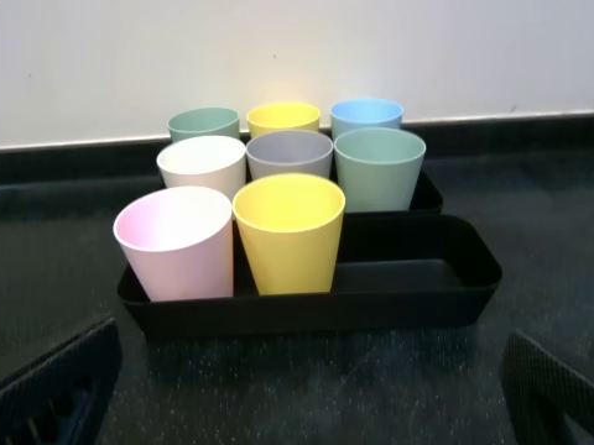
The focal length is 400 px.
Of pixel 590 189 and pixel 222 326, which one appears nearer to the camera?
pixel 222 326

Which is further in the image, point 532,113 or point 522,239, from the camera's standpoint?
point 532,113

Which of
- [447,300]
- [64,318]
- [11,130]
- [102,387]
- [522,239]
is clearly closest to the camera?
[102,387]

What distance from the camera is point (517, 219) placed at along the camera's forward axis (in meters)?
0.40

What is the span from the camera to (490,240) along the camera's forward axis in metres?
0.38

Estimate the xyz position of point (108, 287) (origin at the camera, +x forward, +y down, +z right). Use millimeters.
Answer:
(344, 56, -164)

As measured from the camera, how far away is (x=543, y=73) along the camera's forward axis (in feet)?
1.65

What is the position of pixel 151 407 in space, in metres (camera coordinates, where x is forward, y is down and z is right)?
(0.247, 0.115, -0.091)

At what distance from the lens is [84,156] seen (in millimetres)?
496

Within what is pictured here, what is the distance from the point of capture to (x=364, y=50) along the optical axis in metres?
0.47

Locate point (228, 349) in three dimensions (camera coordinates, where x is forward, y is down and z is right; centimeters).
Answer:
(28.4, 9.0, -4.9)

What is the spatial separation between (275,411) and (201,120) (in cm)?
32.0

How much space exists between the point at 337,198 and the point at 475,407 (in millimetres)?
155

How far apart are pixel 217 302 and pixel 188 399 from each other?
6.3cm

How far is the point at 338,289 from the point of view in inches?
12.74

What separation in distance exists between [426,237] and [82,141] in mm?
427

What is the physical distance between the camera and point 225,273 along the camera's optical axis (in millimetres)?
280

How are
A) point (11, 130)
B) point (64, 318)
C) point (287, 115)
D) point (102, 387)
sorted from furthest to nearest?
point (11, 130) → point (287, 115) → point (64, 318) → point (102, 387)

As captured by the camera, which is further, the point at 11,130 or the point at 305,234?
the point at 11,130

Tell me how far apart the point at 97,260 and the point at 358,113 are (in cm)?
29.9

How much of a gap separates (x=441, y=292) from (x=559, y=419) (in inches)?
7.48

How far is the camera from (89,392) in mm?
86

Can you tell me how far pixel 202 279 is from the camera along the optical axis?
0.26m
